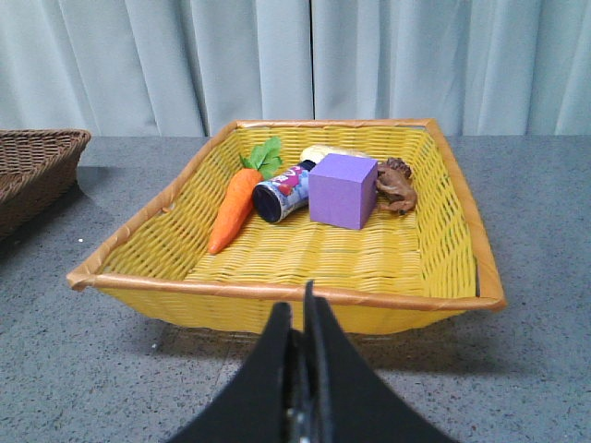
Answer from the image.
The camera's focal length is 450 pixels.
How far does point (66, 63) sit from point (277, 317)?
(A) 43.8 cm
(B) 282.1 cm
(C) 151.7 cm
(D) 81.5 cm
(D) 81.5 cm

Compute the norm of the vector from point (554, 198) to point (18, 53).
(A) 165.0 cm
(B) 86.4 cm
(B) 86.4 cm

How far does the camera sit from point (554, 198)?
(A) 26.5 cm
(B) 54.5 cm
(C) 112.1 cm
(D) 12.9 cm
(B) 54.5 cm

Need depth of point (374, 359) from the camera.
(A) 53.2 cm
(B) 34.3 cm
(B) 34.3 cm

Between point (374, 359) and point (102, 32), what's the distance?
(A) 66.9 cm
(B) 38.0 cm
(A) 66.9 cm

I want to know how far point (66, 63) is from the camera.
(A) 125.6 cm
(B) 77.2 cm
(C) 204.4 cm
(B) 77.2 cm

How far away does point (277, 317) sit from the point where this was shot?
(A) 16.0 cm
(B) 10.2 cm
(B) 10.2 cm

